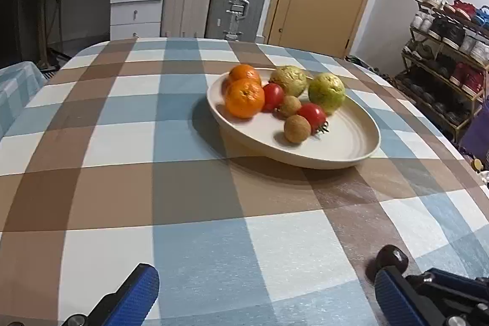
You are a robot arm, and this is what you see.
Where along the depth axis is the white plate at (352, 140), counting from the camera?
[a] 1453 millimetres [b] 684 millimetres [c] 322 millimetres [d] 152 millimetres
[c] 322 millimetres
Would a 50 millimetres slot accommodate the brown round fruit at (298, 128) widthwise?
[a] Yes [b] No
[a] Yes
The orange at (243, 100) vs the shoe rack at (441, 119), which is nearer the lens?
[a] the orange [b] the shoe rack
[a] the orange
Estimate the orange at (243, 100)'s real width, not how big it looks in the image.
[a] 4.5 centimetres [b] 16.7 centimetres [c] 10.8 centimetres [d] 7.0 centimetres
[a] 4.5 centimetres
